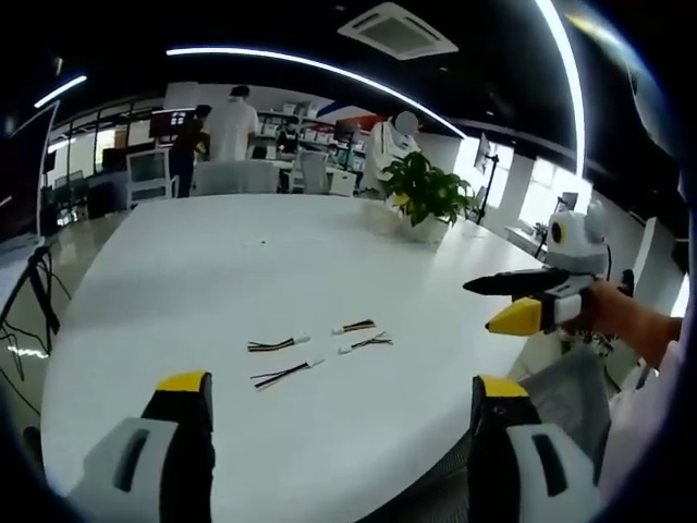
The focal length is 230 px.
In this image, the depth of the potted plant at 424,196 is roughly 76 cm.
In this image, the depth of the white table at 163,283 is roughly 34 cm.
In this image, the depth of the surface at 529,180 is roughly 385 cm.
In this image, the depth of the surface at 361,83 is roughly 409 cm.
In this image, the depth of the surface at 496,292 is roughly 24 cm.
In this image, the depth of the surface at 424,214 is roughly 75 cm.
